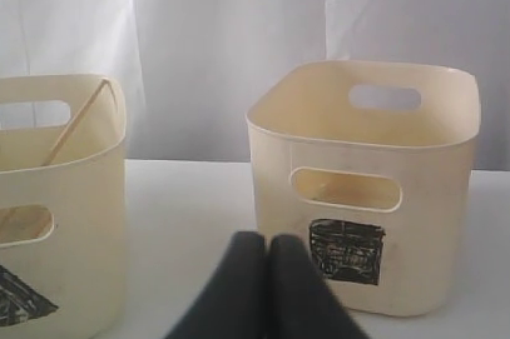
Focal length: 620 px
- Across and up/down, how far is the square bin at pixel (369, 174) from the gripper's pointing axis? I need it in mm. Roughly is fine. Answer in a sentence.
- Shift 76 millimetres right and 120 millimetres down.
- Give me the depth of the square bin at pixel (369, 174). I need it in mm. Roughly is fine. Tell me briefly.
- Depth: 433 millimetres.
